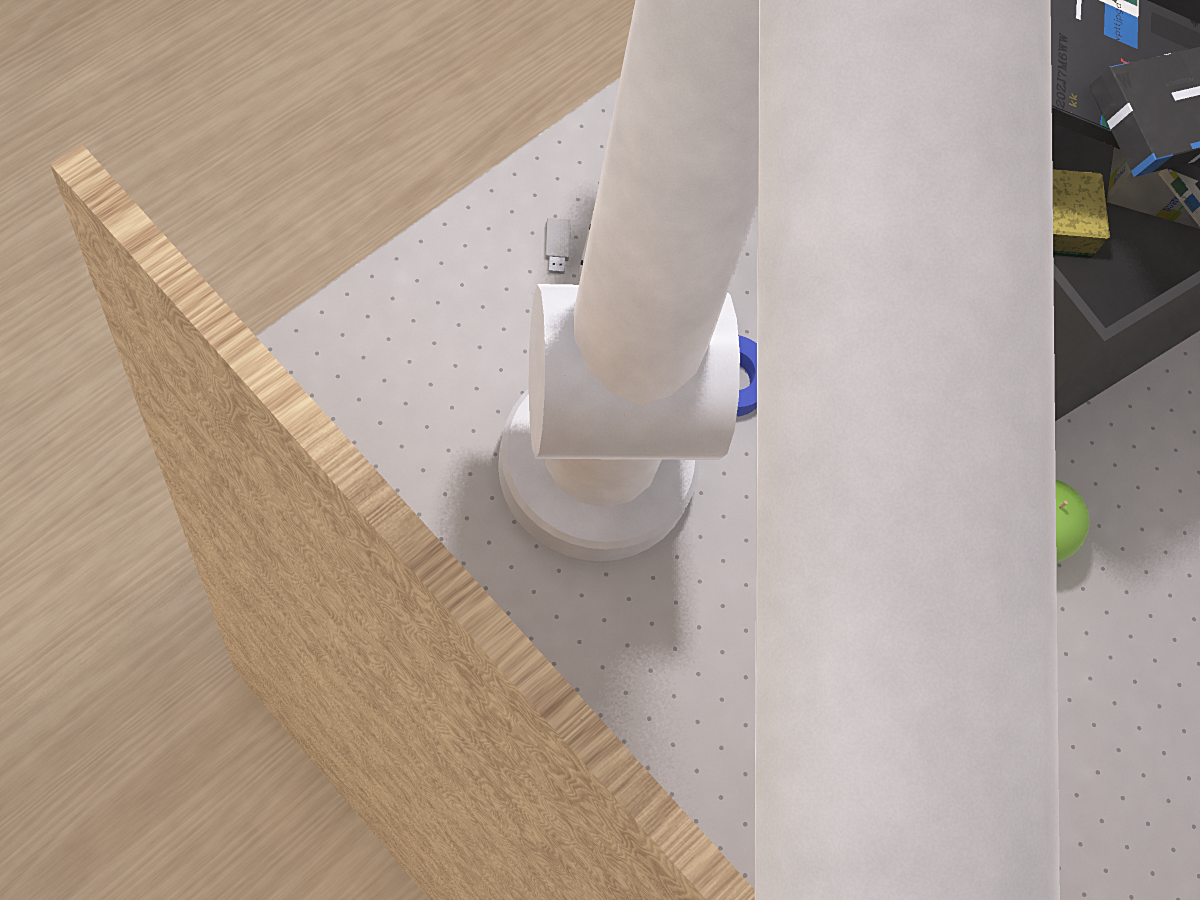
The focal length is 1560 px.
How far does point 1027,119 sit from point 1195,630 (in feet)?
2.691

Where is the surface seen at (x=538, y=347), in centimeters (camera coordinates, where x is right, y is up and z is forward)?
(-3.7, 6.2, 95.1)

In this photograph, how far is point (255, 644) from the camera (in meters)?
1.481

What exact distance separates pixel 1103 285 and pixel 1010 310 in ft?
2.896

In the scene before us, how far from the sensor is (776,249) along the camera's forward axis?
1.405 feet

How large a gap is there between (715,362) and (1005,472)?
0.526 meters

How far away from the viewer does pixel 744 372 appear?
1170mm

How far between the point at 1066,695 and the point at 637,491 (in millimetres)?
340

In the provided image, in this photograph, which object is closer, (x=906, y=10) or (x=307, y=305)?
(x=906, y=10)

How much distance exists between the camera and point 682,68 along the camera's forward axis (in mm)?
677

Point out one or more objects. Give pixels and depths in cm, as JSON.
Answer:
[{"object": "USB stick", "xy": [557, 244], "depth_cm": 118.1}]

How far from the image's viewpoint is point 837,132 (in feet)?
1.354

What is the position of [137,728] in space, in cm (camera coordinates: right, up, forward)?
(-52.5, -31.6, 177.5)

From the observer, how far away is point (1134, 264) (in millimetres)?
1247

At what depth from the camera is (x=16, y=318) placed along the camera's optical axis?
6.364 feet

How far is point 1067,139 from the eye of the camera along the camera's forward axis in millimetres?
1285

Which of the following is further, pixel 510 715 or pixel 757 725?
pixel 510 715

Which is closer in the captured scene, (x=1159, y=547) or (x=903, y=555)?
(x=903, y=555)
